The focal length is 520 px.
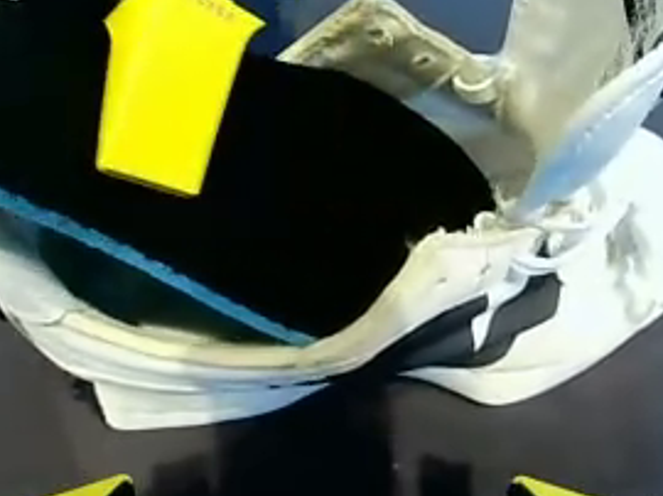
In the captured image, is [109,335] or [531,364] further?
[531,364]

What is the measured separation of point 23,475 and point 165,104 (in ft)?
0.596

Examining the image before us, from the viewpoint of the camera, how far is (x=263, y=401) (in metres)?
0.186

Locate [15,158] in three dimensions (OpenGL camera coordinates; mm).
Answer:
(-52, 16, -74)

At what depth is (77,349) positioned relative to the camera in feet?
0.406

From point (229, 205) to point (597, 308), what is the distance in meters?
0.139

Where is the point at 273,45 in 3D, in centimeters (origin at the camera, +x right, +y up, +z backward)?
(-3.3, 11.7, -28.1)

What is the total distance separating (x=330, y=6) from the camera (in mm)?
299

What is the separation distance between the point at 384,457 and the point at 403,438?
1.1 centimetres

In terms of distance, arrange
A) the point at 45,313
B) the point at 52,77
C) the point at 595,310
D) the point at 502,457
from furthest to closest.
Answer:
the point at 502,457
the point at 595,310
the point at 45,313
the point at 52,77

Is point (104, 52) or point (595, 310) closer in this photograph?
point (104, 52)

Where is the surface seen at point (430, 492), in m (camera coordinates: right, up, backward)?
(0.040, -0.096, -0.187)

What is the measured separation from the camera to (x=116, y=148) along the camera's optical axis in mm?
84

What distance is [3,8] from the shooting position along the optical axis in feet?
0.242

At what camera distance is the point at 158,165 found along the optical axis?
88 mm

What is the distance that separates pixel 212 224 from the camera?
100 millimetres

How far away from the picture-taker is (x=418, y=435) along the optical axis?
0.196 m

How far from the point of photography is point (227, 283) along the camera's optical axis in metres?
0.101

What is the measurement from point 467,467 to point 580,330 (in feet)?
0.235

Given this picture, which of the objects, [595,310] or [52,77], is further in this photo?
[595,310]

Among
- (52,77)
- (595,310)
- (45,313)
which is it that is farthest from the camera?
(595,310)

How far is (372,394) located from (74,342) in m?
0.121

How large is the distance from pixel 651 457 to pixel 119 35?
257 millimetres
